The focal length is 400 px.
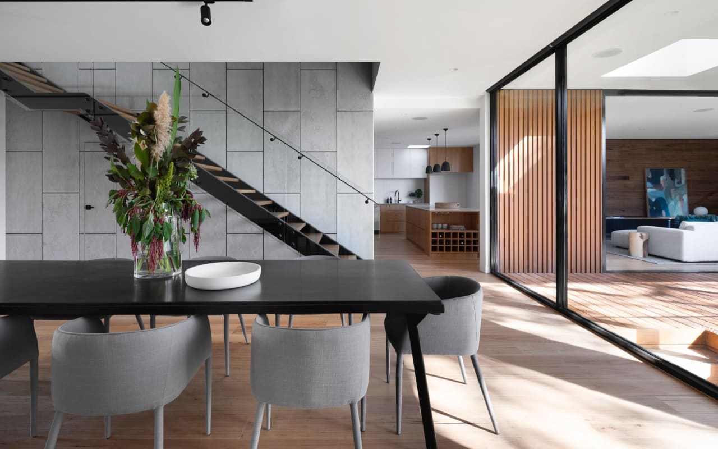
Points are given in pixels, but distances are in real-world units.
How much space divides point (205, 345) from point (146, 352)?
0.41 m

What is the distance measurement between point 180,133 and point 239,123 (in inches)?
41.9

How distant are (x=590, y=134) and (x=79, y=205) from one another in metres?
7.53

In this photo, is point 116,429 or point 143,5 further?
point 143,5

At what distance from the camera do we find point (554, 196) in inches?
230

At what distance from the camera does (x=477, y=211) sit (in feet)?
26.9

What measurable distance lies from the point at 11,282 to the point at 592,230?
6449 millimetres

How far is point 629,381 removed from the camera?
260cm

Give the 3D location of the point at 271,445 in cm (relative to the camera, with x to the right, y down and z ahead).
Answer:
(-42, 106, 194)

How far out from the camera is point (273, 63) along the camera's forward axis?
601cm

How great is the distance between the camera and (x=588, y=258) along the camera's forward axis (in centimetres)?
591

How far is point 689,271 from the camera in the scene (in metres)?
5.46

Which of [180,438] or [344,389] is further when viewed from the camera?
[180,438]

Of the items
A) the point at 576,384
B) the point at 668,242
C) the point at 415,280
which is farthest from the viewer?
the point at 668,242

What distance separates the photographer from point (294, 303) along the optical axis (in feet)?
5.18

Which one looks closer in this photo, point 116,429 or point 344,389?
point 344,389

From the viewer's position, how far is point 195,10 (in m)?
3.41

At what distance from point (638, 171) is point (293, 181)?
28.7ft

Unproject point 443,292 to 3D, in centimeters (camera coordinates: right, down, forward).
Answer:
(51, 41, 243)

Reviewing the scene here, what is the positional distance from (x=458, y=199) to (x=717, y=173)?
19.4 feet

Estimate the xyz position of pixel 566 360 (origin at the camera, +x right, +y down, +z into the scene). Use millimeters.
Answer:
(1506, 988, 2938)

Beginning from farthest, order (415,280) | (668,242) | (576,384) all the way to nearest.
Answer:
1. (668,242)
2. (576,384)
3. (415,280)

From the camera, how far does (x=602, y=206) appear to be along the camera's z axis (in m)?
5.89
